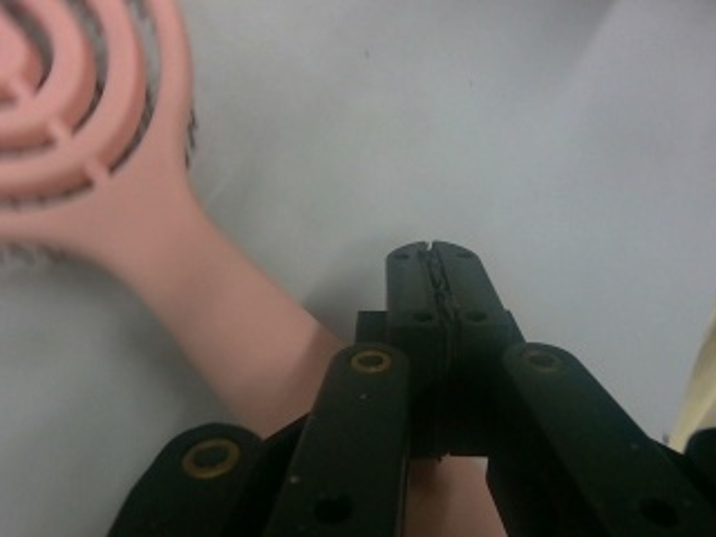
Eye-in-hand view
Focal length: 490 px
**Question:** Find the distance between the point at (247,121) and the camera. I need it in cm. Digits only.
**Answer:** 13.2

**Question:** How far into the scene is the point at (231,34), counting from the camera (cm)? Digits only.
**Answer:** 13.9

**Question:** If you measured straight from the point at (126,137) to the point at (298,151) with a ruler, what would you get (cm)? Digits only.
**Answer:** 5.4

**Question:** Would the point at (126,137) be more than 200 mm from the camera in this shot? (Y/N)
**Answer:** N

